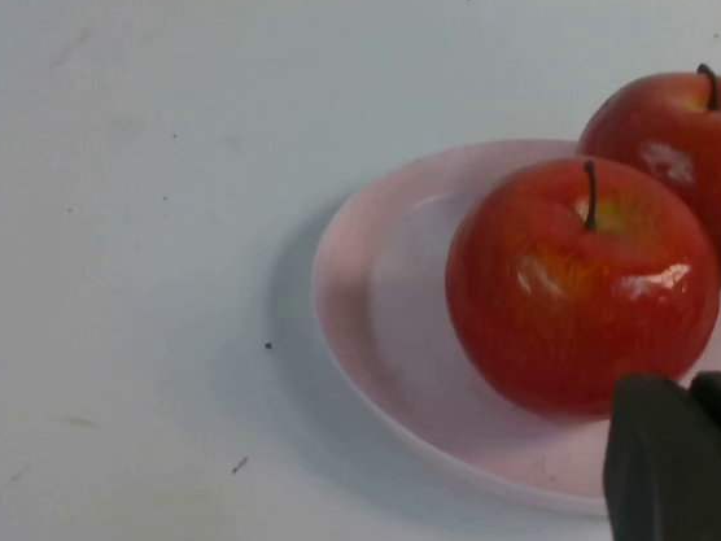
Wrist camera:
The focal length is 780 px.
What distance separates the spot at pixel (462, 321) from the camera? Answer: 226 mm
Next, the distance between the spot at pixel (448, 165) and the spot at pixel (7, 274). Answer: 183 mm
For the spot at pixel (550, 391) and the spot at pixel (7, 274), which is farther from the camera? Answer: The spot at pixel (7, 274)
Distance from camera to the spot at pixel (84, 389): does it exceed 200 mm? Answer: Yes
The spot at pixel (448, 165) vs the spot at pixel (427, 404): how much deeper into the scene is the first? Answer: 77 mm
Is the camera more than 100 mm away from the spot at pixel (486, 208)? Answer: Yes
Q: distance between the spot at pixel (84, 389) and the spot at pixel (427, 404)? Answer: 115 mm
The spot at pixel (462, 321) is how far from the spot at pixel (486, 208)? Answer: 33 mm
